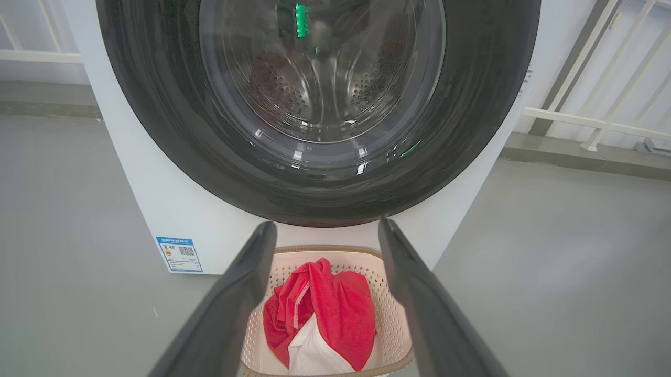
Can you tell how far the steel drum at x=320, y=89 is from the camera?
38.7 centimetres

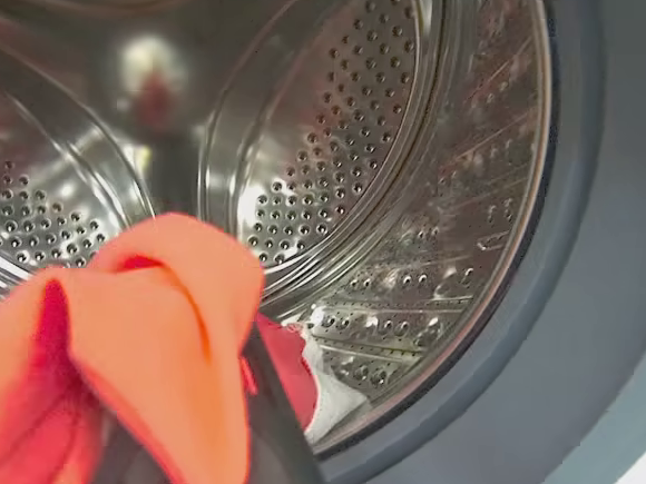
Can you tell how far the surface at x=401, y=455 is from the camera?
22.0 centimetres

